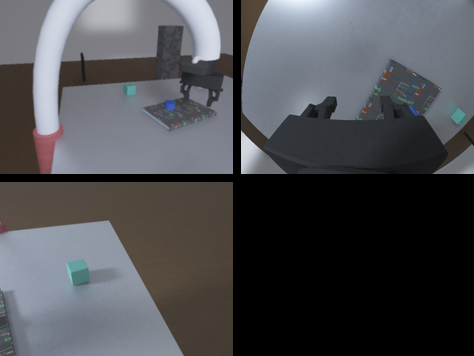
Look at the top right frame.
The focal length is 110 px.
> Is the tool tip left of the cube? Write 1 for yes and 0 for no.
1
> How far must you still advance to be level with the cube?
84 mm.
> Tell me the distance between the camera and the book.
232 mm from the camera.
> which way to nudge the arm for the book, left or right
For the book, it's right.
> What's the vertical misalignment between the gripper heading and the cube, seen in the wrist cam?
151 mm down.
